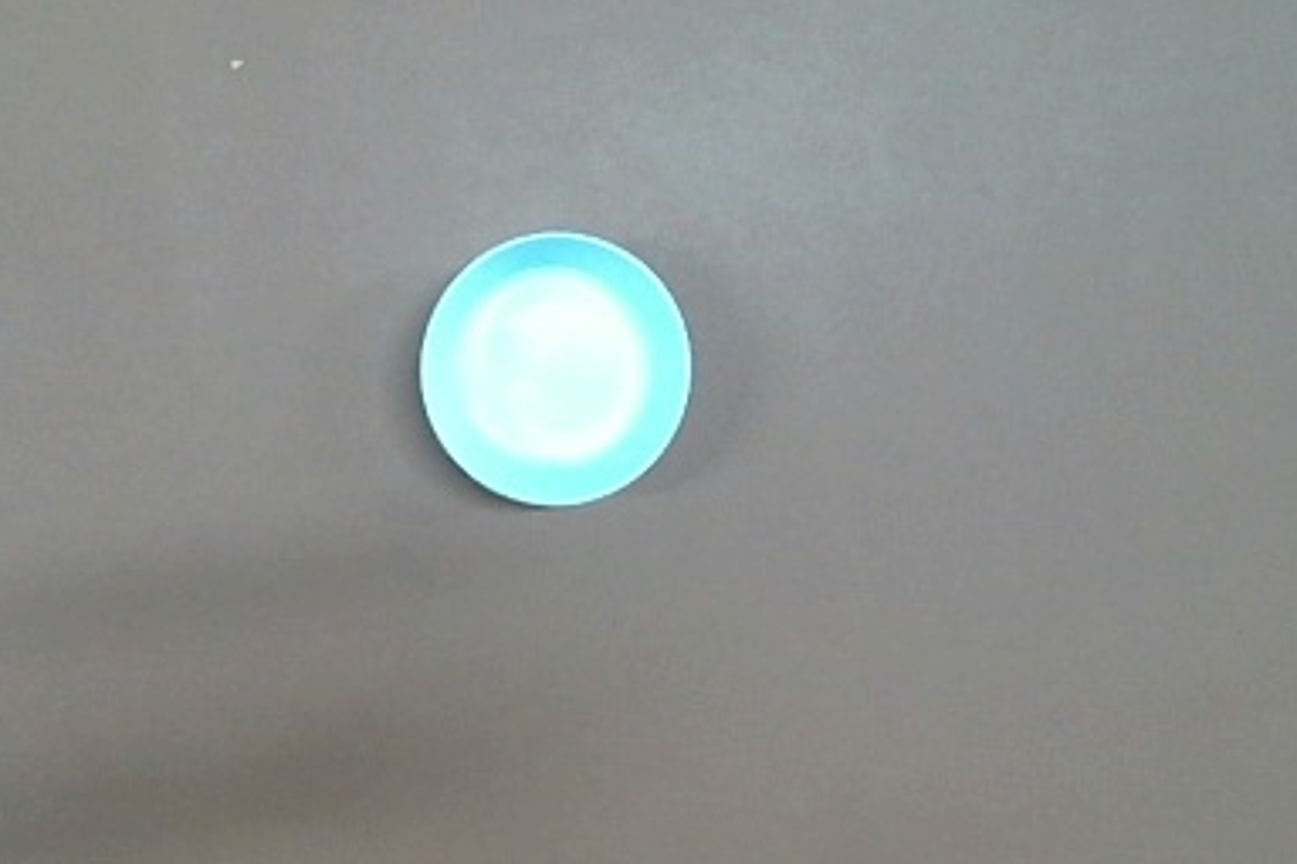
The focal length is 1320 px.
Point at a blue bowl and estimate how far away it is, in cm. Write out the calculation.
Position in the image: (557, 364)
Edges: (418, 371), (692, 371)
Span in the image = 692 − 418 = 274 px
Real span ≈ 12.5 cm
Distance from the camera = focal length × real span ÷ span in the image = 1320 × 12.5 ÷ 274 = 60.2 cm
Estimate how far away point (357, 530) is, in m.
0.638
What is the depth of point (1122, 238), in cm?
60.9
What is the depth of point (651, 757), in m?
0.659
